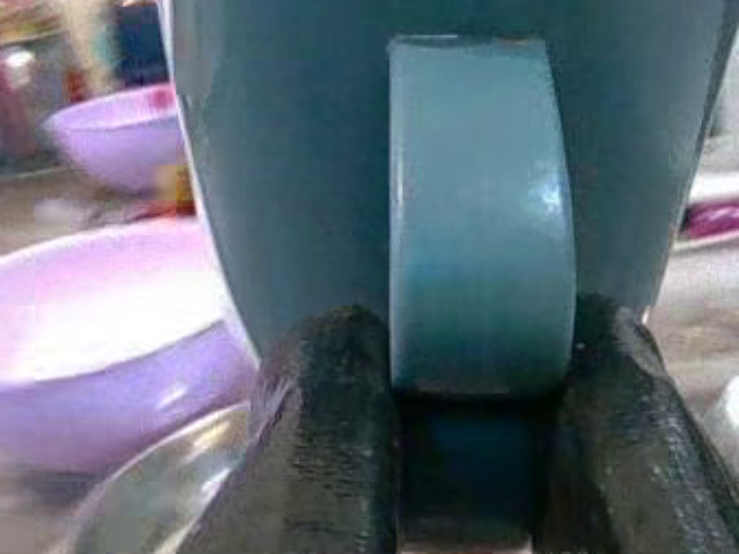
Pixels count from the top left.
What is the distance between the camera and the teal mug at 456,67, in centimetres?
8.4 centimetres
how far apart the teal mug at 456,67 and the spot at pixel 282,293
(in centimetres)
4.4 centimetres
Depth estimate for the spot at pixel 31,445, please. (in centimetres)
31.1 centimetres
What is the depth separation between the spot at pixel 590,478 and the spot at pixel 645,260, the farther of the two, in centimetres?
5.1 centimetres
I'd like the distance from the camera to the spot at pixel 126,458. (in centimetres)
31.0 centimetres
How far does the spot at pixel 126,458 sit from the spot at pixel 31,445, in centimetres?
3.4 centimetres
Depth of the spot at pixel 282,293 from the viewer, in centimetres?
11.6 centimetres
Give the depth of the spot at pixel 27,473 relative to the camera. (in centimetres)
33.5 centimetres
